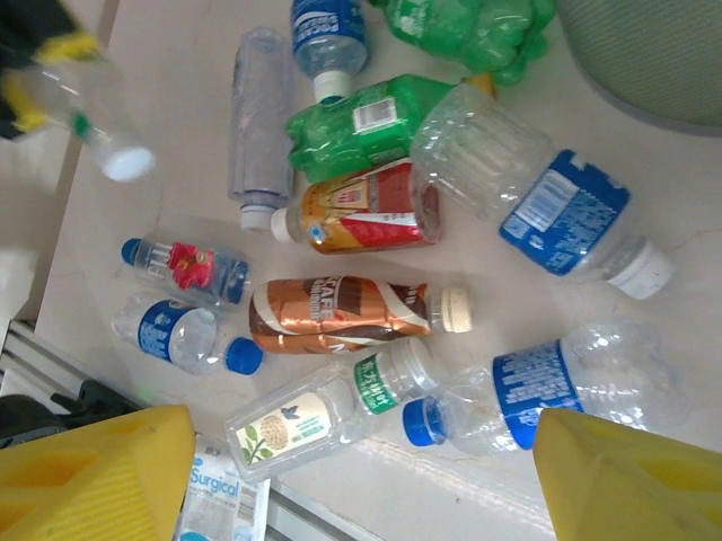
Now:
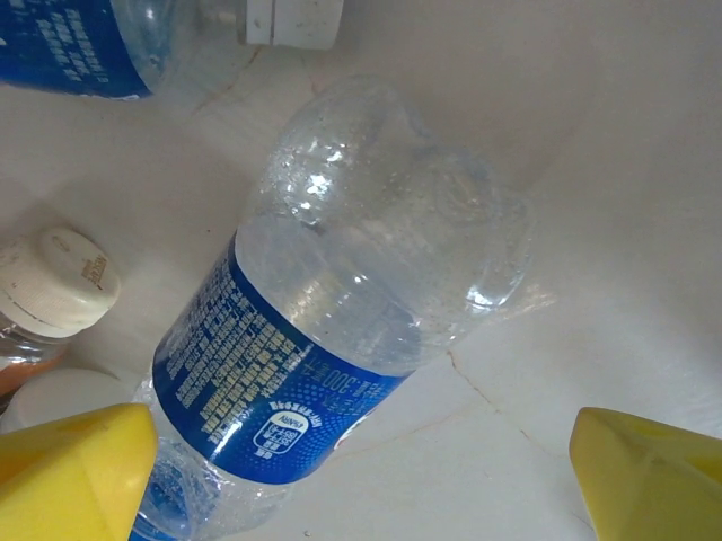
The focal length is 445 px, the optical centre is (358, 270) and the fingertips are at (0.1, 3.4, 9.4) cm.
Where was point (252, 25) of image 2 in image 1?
[615, 278]
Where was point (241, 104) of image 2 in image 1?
[579, 292]
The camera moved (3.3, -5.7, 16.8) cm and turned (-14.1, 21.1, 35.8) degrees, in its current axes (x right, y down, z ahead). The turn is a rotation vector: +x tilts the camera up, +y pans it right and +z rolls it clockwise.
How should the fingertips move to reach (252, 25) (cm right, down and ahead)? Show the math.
Match in image 1: (615, 278)
Lens distortion: small
With the camera's turn undone = (615, 278) rotated by (14.1, -21.1, -35.8) degrees = (373, 81)
Disparity in x = 373 − 252 = 121 px
Pixels from centre = 373 − 358 = 15 px
Depth = (focal length × move right − pixels from centre × move ahead) ÷ disparity = (445 × 3.3 − 15 × 16.8) ÷ 121 = (1468.5 − 252) ÷ 121 = 1216.5 ÷ 121 = 10.1 cm
Right of the camera = (x − centre x) × depth ÷ focal length = (252 − 358) × 10.1 ÷ 445 = -2.4 cm
Down from the camera = (y − centre y) × depth ÷ focal length = (25 − 270) × 10.1 ÷ 445 = -5.6 cm
Offset = (right, down, depth) − fingertips = (-2.4, -5.6, 10.1) − (0.1, 3.4, 9.4) = (-2.5, -9.0, 0.7) cm
Would closing now pinch that exact spot? no
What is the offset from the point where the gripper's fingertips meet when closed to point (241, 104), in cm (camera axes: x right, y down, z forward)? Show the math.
Match in image 1: (579, 292)
Lens distortion: small
With the camera's turn undone = (579, 292) rotated by (14.1, -21.1, -35.8) degrees = (354, 111)
Disparity in x = 354 − 241 = 113 px
Pixels from centre = 354 − 358 = -4 px
Depth = (focal length × move right − pixels from centre × move ahead) ÷ disparity = (445 × 3.3 − (-4) × 16.8) ÷ 113 = (1468.5 − (-67.2)) ÷ 113 = 1535.7 ÷ 113 = 13.6 cm
Right of the camera = (x − centre x) × depth ÷ focal length = (241 − 358) × 13.6 ÷ 445 = -3.6 cm
Down from the camera = (y − centre y) × depth ÷ focal length = (104 − 270) × 13.6 ÷ 445 = -5.1 cm
Offset = (right, down, depth) − fingertips = (-3.6, -5.1, 13.6) − (0.1, 3.4, 9.4) = (-3.7, -8.5, 4.2) cm
Would closing now pinch that exact spot? no
